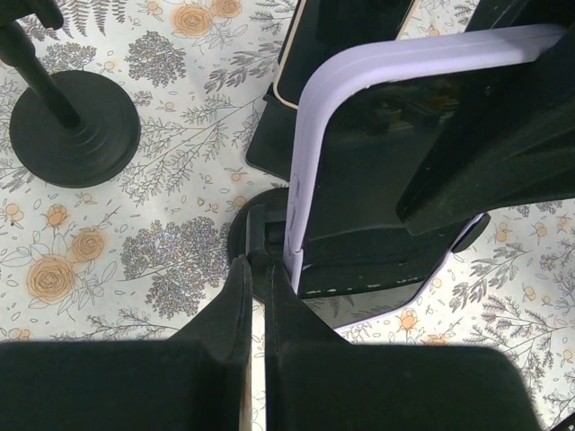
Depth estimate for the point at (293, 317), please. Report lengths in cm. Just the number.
9.0
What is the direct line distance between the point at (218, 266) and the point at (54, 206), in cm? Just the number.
15.6
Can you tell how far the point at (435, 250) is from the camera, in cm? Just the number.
16.2
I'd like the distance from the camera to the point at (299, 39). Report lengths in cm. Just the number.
28.9
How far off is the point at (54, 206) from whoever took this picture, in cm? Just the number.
33.3
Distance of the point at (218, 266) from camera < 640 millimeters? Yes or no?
yes
